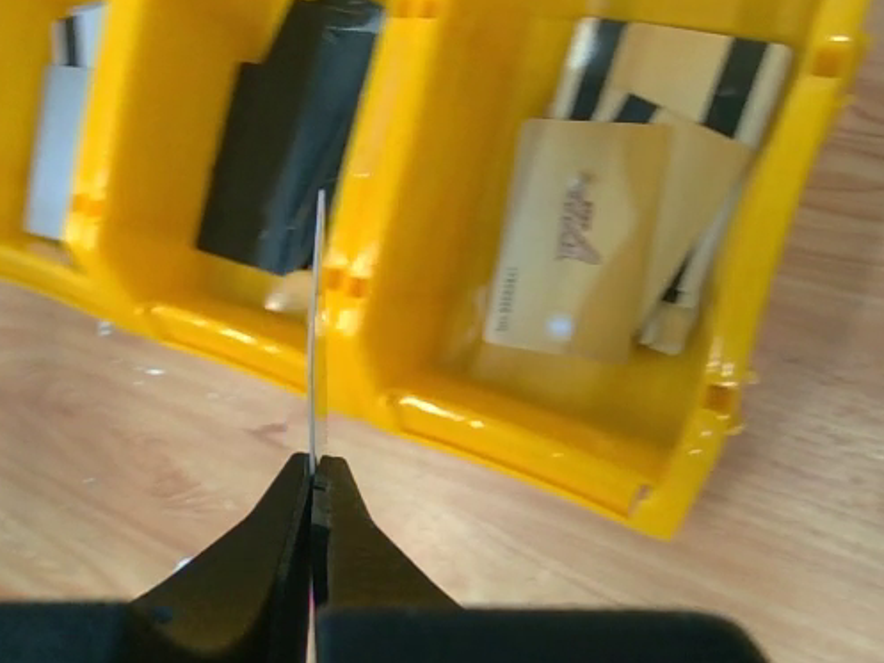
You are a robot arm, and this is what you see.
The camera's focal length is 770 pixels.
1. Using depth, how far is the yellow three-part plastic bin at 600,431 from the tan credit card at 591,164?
9.7 cm.
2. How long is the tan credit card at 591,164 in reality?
8.4 cm.
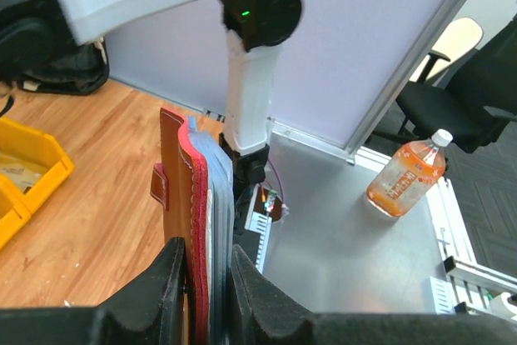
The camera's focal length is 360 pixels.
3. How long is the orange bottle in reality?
19.9 cm.
